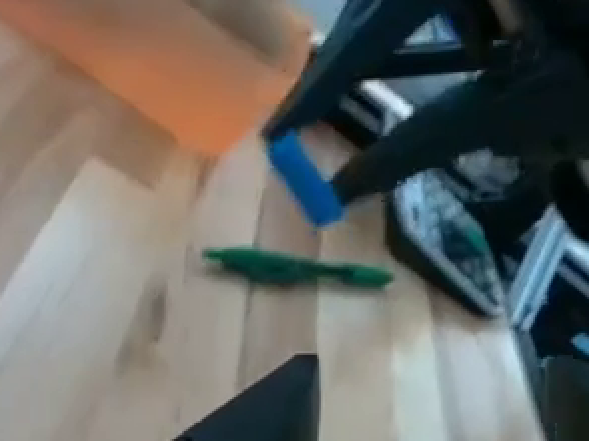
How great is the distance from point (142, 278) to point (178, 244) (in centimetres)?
3.3

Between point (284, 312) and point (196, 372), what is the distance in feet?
0.24

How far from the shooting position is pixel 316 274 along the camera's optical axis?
1.191 ft

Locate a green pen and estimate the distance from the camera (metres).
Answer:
(298, 270), 0.350 metres

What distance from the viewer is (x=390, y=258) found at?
439 mm

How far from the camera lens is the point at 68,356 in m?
0.23

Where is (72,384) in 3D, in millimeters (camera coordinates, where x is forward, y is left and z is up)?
(228, 75, -56)

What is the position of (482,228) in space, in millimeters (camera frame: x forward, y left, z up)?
(569, -170, -7)

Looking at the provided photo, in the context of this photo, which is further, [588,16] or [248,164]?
[248,164]

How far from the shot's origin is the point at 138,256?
0.957ft

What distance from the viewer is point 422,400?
0.34 meters

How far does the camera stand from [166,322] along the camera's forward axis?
0.900ft

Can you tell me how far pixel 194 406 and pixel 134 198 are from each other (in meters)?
0.11

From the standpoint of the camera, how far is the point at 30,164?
29.2 centimetres

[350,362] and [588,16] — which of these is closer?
[588,16]

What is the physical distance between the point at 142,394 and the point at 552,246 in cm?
39.1

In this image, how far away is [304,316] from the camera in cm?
33.4

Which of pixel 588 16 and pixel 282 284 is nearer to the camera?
pixel 588 16

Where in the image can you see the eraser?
(306, 176)
